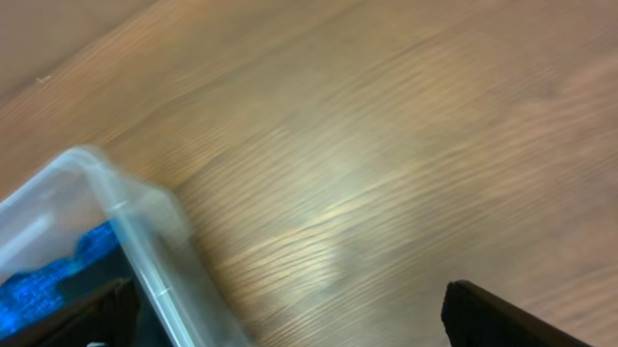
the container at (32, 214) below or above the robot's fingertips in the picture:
above
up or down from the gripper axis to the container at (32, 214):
down
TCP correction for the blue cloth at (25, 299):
left: 27.9 centimetres, down: 18.9 centimetres
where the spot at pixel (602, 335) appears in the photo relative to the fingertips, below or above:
below
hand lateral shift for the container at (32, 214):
left: 25.5 centimetres
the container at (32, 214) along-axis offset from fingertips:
20.3 centimetres
